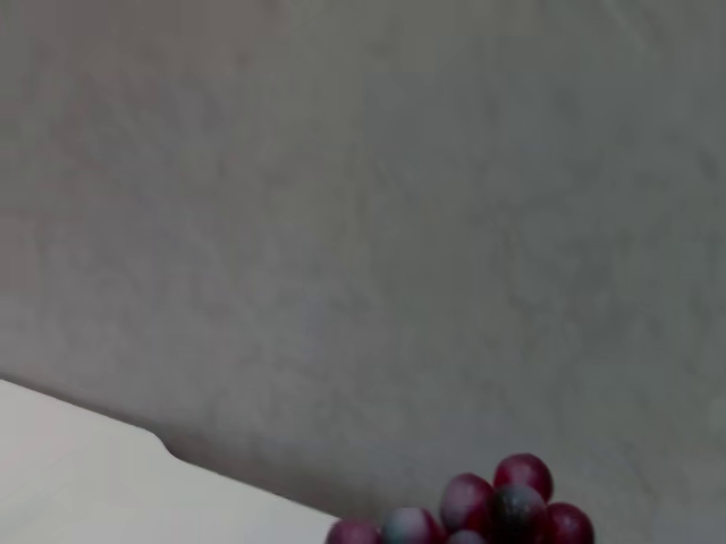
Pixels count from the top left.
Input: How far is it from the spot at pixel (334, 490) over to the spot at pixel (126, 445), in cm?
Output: approximately 19.4 centimetres
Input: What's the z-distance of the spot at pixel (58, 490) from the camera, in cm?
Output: approximately 56.0 centimetres
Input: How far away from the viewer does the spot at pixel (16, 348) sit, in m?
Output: approximately 0.716 metres
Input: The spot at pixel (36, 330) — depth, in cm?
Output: approximately 69.7 centimetres
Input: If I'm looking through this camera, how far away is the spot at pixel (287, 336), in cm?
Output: approximately 58.3 centimetres
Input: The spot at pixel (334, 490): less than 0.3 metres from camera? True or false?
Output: false
